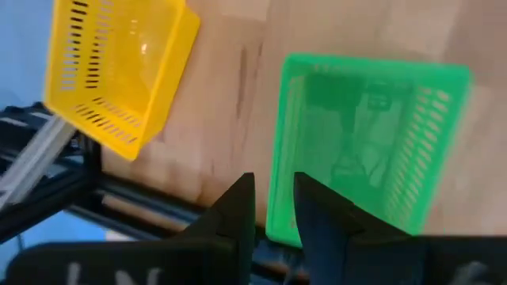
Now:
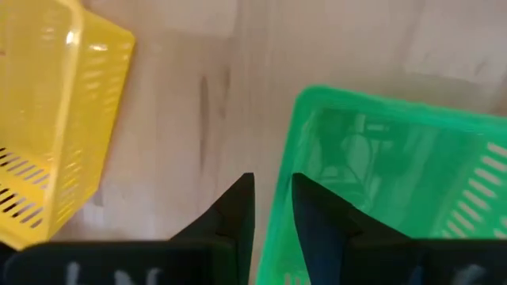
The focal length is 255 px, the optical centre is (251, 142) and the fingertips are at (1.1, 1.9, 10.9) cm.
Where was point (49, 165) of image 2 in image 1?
[141, 113]
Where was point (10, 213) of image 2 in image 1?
[114, 134]
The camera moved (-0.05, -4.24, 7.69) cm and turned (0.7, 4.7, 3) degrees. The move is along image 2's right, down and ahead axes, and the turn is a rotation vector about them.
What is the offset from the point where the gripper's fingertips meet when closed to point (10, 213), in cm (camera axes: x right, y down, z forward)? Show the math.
Match in image 1: (114, 134)
Lens distortion: small
Without the rotation = (114, 134) rotated by (-0.7, -4.7, -3) degrees = (86, 145)
Shift in x = 86 - 10 = 76 px
Pixels from centre = 86 - 251 = -165 px
Depth = (focal length · move right - pixels from centre · move ahead) / shift = (255 · (-0.05) - (-165) · 7.69) / 76 = (-12.75 - (-1268.85)) / 76 = 1256.1 / 76 = 16.5 cm
Right of the camera ≈ -15.8 cm
Down from the camera ≈ 4.7 cm
From the fingertips = (right, down, depth) - fingertips = (-15.8, 4.7, 16.5) - (1.1, 1.9, 10.9) = (-16.9, 2.8, 5.6) cm
Between the fingers? no
